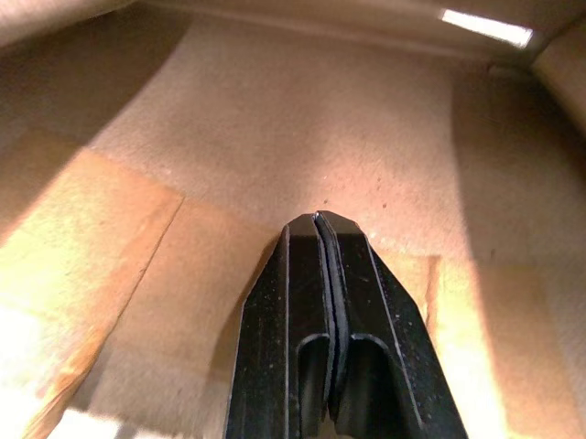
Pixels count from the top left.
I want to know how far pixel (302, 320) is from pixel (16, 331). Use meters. About 0.067 meters
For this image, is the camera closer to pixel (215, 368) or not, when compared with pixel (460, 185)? Yes
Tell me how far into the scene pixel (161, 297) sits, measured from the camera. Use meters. About 0.087 meters
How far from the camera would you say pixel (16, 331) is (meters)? About 0.081 meters
